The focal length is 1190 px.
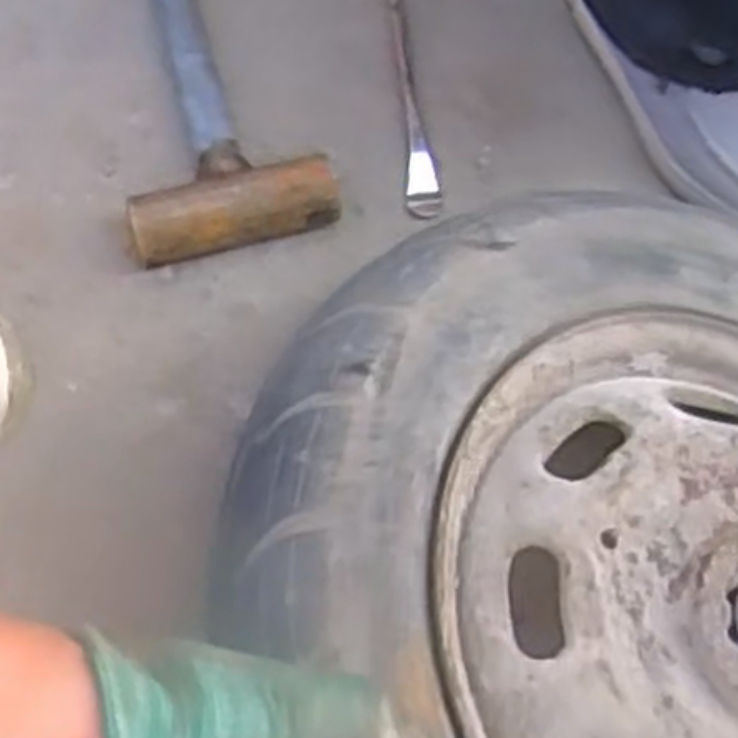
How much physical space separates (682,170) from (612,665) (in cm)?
33.7

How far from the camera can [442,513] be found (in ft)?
1.530

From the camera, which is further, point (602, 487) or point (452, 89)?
point (452, 89)

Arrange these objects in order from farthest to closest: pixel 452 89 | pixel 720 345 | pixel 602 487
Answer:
pixel 452 89, pixel 720 345, pixel 602 487

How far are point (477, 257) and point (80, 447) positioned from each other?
260mm

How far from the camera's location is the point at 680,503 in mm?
501

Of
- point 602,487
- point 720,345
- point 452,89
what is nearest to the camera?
point 602,487

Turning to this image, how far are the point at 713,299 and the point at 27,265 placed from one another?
0.369 meters

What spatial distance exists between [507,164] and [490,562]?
30.2 cm

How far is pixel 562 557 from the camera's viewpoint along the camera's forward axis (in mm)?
474

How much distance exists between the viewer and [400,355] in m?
0.473

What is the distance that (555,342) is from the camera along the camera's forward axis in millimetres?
519

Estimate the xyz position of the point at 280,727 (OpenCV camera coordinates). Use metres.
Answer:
(-0.028, 0.108, 0.379)

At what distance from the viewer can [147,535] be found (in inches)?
25.44

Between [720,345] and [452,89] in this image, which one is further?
[452,89]

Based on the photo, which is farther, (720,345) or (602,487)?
(720,345)

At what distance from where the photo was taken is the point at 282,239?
683 millimetres

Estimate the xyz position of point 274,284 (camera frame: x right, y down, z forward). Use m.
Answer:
(-0.055, -0.050, 0.681)

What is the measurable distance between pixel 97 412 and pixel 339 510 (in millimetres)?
252

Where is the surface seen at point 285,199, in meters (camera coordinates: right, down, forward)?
(-0.046, -0.094, 0.644)

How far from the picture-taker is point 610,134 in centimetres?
70.7

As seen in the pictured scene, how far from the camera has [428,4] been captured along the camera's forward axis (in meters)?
0.733

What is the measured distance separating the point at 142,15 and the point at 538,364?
359 millimetres
